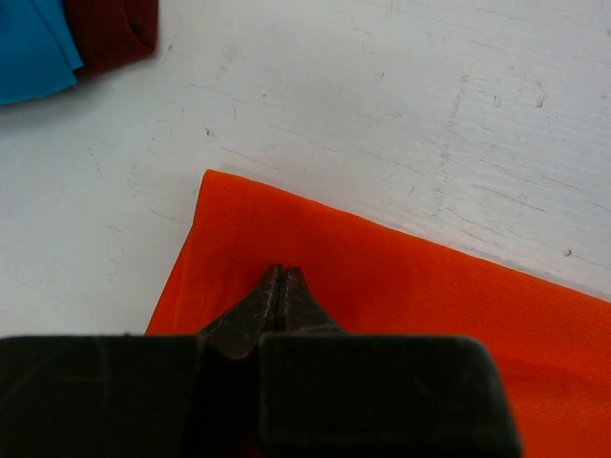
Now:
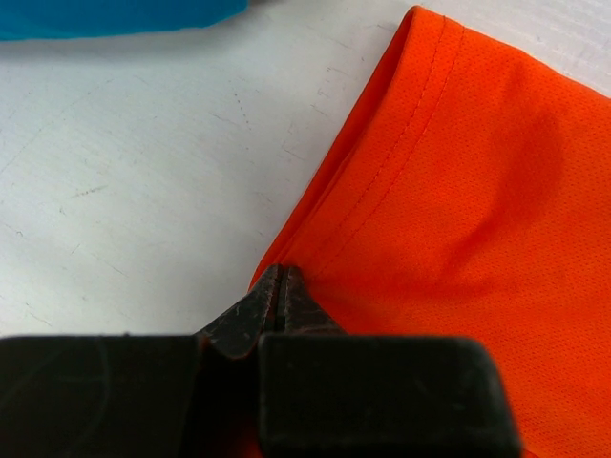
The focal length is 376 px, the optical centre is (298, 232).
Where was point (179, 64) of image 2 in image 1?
[45, 131]
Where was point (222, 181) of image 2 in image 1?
[81, 220]
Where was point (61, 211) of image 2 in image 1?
out of view
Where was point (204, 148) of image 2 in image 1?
[66, 194]
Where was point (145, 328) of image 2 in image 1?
hidden
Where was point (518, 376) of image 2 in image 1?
hidden
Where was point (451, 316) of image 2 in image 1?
hidden
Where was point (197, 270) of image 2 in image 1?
[61, 301]
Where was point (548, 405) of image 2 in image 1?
hidden
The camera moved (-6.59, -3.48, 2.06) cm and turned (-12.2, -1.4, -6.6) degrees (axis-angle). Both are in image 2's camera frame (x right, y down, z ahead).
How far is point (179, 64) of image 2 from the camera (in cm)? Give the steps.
Match in image 1: (45, 131)
Lens distortion: small
Without the rotation = (45, 131) rotated by (12.2, 1.4, 6.6) degrees = (54, 10)
Disparity in x = 54 - 179 = -125 px
Pixels from centre = 54 - 298 = -244 px
Depth = (focal length * move right - pixels from centre * move ahead) / disparity = (376 * (-6.59) - (-244) * 2.06) / (-125) = (-2477.84 - (-502.64)) / (-125) = -1975.2 / (-125) = 15.8 cm
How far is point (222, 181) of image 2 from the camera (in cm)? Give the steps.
Match in image 1: (81, 220)
Lens distortion: small
Without the rotation = (81, 220) rotated by (12.2, 1.4, 6.6) degrees = (93, 114)
Disparity in x = 93 - 222 = -129 px
Pixels from centre = 93 - 298 = -205 px
Depth = (focal length * move right - pixels from centre * move ahead) / disparity = (376 * (-6.59) - (-205) * 2.06) / (-129) = (-2477.84 - (-422.3)) / (-129) = -2055.54 / (-129) = 15.9 cm
